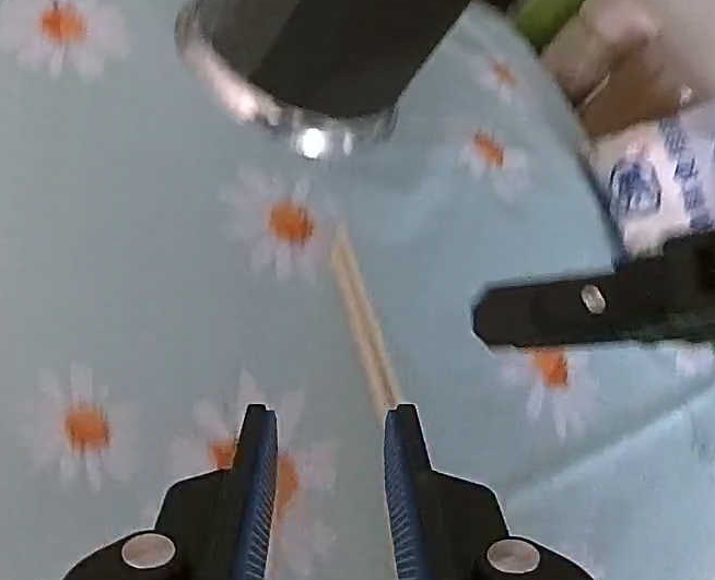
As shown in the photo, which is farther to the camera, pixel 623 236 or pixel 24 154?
pixel 623 236

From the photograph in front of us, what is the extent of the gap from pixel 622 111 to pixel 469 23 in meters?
0.130

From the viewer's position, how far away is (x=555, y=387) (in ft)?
0.960

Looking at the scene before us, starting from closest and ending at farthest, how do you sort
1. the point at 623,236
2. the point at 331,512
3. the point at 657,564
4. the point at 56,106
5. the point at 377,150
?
the point at 331,512, the point at 56,106, the point at 657,564, the point at 377,150, the point at 623,236

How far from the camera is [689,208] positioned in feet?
1.274

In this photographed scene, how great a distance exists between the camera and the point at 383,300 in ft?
0.872

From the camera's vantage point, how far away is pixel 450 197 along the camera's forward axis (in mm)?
328

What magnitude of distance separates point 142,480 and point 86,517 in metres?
0.020

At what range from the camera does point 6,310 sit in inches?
7.20

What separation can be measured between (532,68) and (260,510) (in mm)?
436

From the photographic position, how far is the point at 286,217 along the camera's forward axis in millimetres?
263

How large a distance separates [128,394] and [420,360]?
0.114 m

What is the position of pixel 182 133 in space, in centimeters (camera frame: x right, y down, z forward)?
(-7.0, -6.2, 25.9)

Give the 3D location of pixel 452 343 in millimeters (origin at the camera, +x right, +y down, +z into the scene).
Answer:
(38, 22, 273)

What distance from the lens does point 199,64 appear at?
0.919 ft

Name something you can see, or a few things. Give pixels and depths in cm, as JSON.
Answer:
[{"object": "chopsticks", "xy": [362, 322], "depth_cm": 25.4}]

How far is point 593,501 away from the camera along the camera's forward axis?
0.266 m

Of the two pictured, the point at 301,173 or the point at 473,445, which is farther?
the point at 301,173
